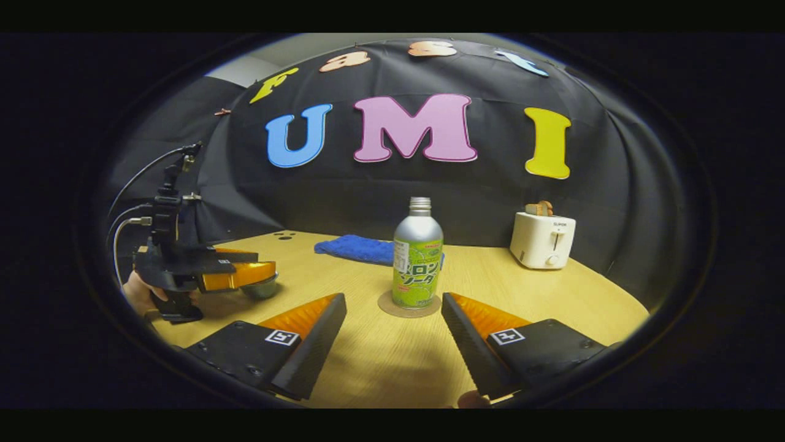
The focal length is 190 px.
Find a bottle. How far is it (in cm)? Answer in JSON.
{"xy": [418, 238], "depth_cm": 23.0}
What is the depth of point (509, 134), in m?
0.38
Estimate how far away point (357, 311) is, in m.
0.24
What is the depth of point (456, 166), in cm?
48.1
